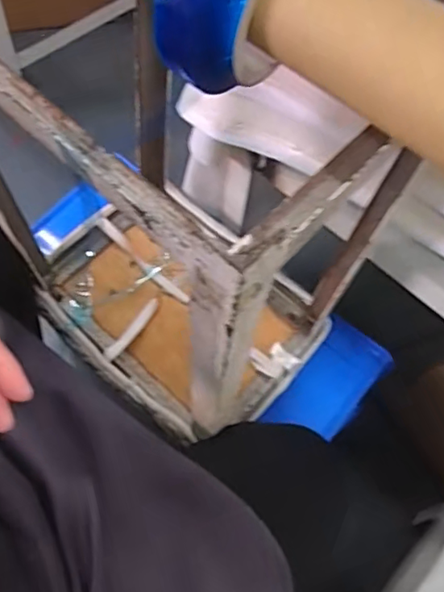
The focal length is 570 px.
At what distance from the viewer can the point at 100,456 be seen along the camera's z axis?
483 mm

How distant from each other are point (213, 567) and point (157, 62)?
0.496 meters

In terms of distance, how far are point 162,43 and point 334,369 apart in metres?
0.549

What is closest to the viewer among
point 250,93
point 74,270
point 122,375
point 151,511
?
point 151,511

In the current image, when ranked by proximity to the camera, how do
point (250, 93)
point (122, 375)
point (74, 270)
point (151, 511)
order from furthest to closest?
point (74, 270), point (122, 375), point (250, 93), point (151, 511)

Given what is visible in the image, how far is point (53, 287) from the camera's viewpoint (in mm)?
777

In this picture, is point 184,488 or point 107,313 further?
point 107,313

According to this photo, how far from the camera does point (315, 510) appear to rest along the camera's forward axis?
73.0 centimetres

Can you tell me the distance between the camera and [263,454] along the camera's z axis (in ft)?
2.375

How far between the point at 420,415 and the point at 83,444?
780 millimetres

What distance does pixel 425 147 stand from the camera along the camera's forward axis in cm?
26.0

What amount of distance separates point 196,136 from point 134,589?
0.476 metres

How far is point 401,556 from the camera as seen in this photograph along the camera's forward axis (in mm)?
958

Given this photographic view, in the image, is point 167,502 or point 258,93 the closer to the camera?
point 167,502

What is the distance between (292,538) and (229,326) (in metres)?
0.528

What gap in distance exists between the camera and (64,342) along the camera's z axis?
0.735m

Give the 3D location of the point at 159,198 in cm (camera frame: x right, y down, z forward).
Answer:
(-3.3, -5.2, 29.5)

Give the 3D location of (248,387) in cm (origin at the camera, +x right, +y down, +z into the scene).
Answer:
(3.2, 11.3, 73.5)

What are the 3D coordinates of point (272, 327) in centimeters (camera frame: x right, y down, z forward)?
(6.9, 4.2, 80.6)

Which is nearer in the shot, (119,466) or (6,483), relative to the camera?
(6,483)

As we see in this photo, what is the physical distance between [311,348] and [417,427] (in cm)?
44.8

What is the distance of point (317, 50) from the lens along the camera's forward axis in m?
0.275

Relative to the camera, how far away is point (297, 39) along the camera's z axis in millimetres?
277
